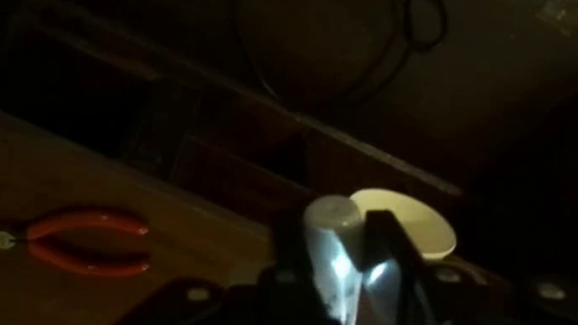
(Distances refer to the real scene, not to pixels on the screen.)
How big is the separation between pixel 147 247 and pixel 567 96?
465 millimetres

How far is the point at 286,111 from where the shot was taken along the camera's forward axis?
64.5 centimetres

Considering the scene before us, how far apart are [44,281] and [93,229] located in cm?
6.2

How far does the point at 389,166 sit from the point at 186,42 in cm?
25.3

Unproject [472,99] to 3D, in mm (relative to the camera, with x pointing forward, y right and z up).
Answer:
(656, 187, 65)

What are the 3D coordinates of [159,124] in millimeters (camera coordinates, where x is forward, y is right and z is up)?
(508, -109, 32)

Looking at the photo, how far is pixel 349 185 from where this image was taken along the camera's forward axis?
0.680 meters

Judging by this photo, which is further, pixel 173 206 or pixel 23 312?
pixel 23 312

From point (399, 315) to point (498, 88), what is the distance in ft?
1.814

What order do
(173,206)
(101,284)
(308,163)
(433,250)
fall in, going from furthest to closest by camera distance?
1. (308,163)
2. (433,250)
3. (101,284)
4. (173,206)

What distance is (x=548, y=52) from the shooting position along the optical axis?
2.088ft

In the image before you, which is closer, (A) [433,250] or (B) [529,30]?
(A) [433,250]

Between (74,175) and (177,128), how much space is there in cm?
13.9

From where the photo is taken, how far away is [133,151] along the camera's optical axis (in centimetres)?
44.3

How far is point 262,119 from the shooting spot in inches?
25.49

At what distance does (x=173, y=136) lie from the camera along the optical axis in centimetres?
49.6

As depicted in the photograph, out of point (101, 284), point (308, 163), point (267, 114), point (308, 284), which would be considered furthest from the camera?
point (267, 114)

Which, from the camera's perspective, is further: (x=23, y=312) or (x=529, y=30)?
(x=529, y=30)

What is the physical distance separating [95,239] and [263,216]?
17.3 centimetres

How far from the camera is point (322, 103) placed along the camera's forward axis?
0.652 metres

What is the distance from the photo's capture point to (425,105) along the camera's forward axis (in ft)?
2.155

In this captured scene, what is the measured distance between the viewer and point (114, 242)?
1.356 ft

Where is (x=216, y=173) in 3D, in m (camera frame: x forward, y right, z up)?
(0.528, -0.063, -0.010)
